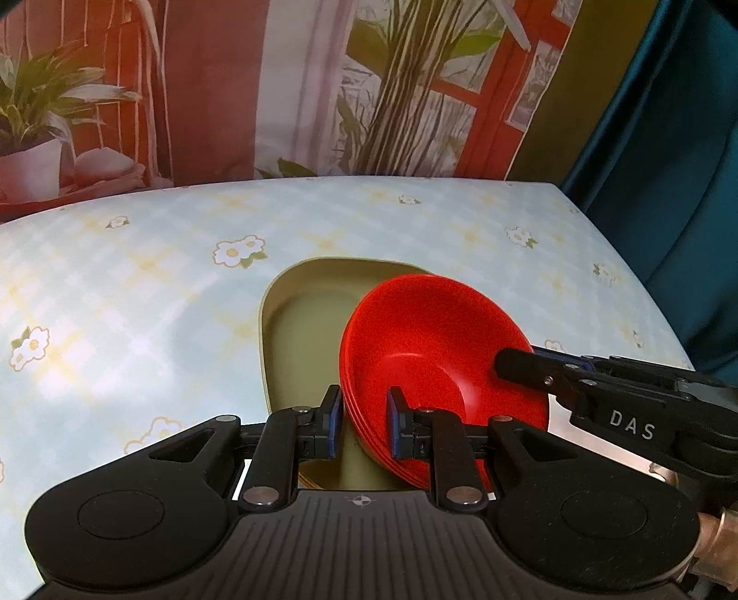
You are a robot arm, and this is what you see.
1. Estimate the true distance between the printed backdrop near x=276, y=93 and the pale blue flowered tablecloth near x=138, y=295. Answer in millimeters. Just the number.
263
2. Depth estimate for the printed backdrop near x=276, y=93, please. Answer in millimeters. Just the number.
320
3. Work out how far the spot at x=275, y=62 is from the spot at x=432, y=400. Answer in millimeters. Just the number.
355
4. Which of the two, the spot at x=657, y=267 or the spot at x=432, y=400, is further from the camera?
spot at x=657, y=267
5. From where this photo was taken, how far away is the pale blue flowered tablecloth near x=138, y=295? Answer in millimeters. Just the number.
213
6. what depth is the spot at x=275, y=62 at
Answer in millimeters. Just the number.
289
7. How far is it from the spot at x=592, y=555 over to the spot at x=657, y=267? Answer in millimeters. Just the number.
532
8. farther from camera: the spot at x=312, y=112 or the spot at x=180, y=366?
spot at x=312, y=112
